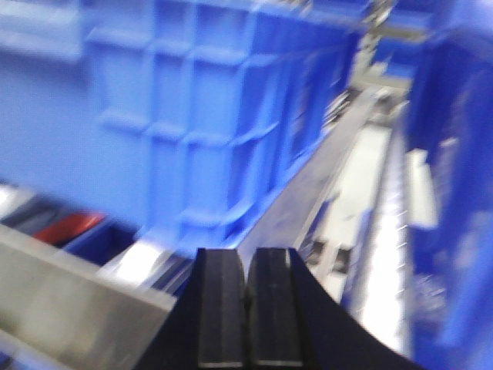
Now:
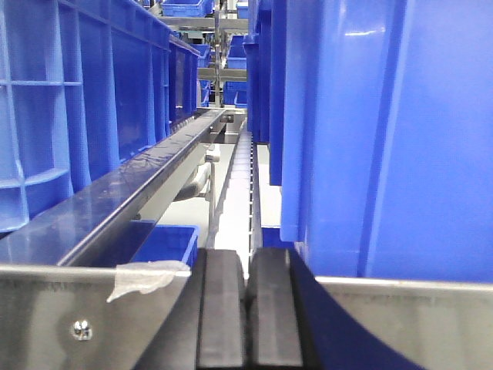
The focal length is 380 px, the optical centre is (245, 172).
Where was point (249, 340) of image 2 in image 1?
on the gripper
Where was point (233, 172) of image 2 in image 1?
[383, 194]
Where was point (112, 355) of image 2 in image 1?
out of view
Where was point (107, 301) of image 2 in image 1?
hidden
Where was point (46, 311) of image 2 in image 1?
hidden
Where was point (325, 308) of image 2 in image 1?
on the gripper
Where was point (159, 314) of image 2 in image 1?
out of view
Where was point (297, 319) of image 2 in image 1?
on the gripper
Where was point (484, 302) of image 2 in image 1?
out of view
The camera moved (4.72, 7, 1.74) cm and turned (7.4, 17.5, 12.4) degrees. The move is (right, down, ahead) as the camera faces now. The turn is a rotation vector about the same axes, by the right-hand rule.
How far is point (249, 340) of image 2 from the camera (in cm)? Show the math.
In image 1: it moves with the camera, so can't triangulate
Depth by eye ~ 7.8 cm
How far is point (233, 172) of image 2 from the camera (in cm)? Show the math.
In image 1: (383, 194)
Lens distortion: small
With the camera's turn undone = (383, 194) rotated by (-7.4, -17.5, -12.4) degrees = (269, 224)
Parallax in y = 224 - 172 = 52 px
Pixels from centre = 224 - 172 = 52 px
Depth = (focal length * move down - pixels from centre * move ahead) / parallax = (380 * 7 - 52 * 1.74) / 52 = (2660 - 90.48) / 52 = 2569.52 / 52 = 49.4 cm
